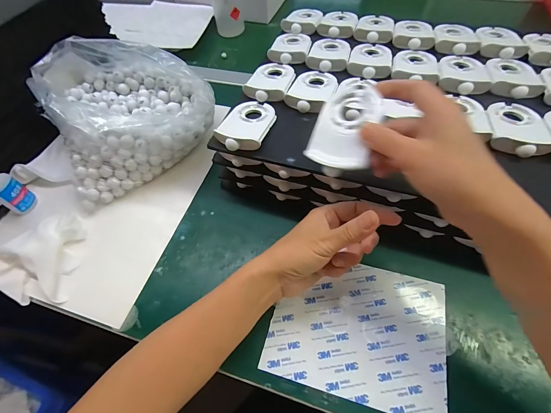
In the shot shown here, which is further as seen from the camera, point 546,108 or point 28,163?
point 28,163

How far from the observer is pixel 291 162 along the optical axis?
12.74 inches

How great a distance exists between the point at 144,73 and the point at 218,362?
1.459ft

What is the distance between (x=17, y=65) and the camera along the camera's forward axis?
41.4 cm

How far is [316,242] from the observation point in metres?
0.255

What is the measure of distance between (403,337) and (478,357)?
0.070 meters

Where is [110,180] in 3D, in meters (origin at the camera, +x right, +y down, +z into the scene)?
(-0.227, -0.035, 0.394)

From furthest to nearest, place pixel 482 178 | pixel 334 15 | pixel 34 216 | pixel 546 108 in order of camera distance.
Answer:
pixel 334 15
pixel 34 216
pixel 546 108
pixel 482 178

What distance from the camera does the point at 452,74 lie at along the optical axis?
36.6 centimetres

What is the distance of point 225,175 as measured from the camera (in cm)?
40.0

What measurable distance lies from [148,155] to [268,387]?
0.318m

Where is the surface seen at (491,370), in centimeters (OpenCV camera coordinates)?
(20.6, 15.6, 27.3)

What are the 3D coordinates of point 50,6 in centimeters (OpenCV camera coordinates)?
(-33.7, -30.0, 43.0)

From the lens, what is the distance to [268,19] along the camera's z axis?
67.9 cm

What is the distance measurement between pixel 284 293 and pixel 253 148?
0.535 ft

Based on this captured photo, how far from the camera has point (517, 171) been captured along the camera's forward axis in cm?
30.9

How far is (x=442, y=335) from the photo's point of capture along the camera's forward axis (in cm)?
29.3

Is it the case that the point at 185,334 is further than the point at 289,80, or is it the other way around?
the point at 289,80

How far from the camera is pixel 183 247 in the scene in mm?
365

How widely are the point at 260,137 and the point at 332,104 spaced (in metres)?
0.091

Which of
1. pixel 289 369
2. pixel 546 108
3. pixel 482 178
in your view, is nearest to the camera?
pixel 482 178

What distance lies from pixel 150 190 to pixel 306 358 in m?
0.309

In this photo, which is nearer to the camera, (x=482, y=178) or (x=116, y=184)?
(x=482, y=178)
